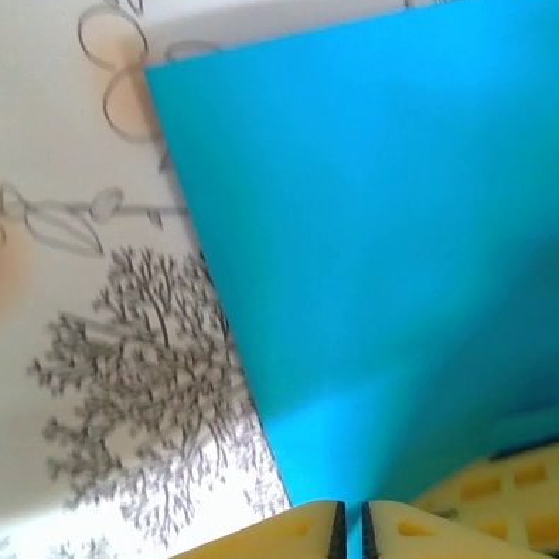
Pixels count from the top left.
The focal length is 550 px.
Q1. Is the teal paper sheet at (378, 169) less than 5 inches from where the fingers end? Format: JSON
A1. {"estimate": true}

